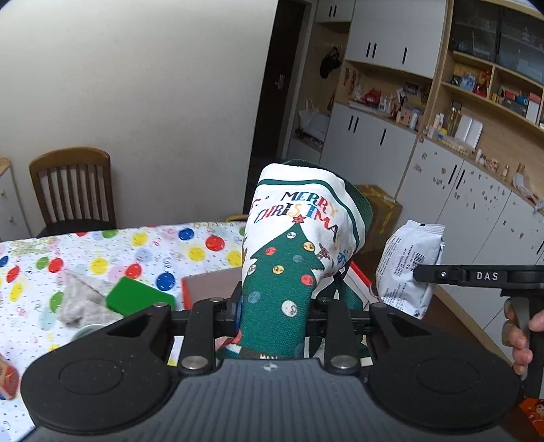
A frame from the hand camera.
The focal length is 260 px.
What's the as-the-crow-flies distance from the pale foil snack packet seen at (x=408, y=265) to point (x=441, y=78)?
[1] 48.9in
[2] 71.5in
[2]
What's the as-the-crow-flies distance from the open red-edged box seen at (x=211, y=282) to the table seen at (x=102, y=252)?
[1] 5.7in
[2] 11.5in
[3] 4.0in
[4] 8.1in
[2]
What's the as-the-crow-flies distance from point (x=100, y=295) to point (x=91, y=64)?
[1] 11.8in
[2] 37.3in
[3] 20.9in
[2]
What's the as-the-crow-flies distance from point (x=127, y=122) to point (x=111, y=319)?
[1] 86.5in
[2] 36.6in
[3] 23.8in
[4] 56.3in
[2]
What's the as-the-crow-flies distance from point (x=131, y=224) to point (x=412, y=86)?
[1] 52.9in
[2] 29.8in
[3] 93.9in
[3]
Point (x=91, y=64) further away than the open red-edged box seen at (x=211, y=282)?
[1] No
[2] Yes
[2]
